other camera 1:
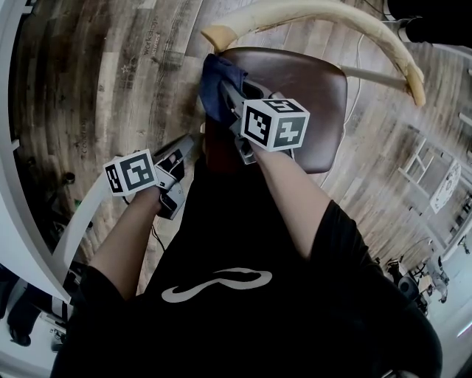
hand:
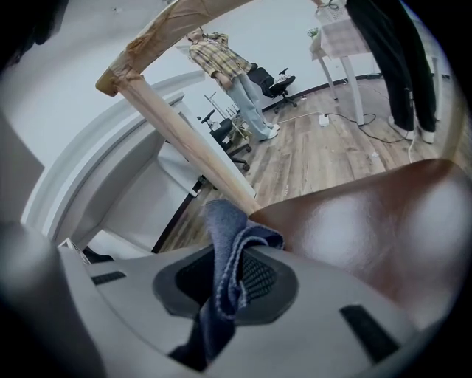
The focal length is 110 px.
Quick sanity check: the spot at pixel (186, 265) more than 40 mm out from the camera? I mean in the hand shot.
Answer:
yes
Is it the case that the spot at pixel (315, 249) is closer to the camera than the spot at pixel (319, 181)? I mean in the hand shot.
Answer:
yes
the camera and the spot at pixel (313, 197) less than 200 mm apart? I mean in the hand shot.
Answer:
yes
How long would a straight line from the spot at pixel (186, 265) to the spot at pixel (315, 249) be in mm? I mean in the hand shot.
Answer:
Roughly 114 mm in a straight line.
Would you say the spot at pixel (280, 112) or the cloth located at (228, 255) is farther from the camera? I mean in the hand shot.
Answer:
The spot at pixel (280, 112) is the more distant one.
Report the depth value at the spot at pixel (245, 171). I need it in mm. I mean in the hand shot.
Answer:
Its depth is about 1100 mm.
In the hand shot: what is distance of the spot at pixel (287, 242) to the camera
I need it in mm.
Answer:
Maybe 109 mm.
